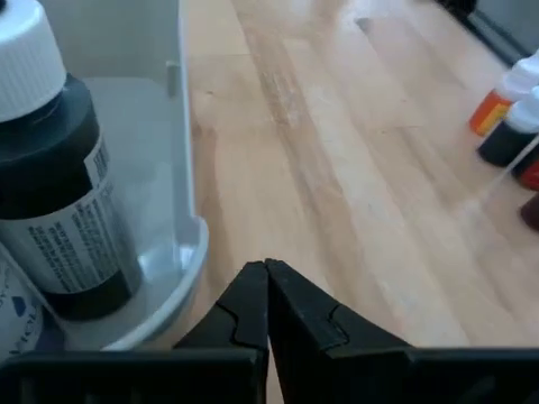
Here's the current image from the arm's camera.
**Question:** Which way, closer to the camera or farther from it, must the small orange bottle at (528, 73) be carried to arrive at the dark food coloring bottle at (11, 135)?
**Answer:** closer

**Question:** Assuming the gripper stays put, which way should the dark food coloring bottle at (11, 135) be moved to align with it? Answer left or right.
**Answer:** right

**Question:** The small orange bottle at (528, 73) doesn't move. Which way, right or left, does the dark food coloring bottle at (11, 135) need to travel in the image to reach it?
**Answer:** right

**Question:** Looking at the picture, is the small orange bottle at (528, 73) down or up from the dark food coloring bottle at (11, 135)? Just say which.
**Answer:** up

